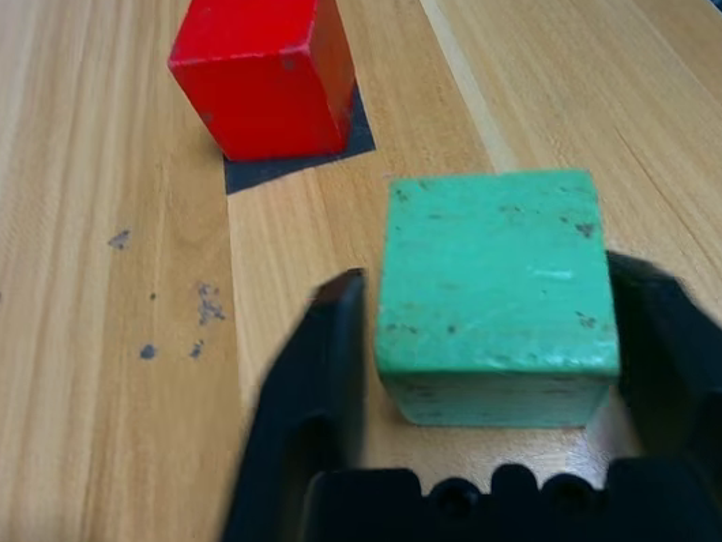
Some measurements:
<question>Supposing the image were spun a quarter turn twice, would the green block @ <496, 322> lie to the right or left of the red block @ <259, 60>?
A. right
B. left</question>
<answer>B.</answer>
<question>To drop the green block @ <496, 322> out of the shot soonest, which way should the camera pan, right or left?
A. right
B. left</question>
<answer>B.</answer>
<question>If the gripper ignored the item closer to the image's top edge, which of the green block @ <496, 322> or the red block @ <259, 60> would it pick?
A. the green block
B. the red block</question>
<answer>A.</answer>
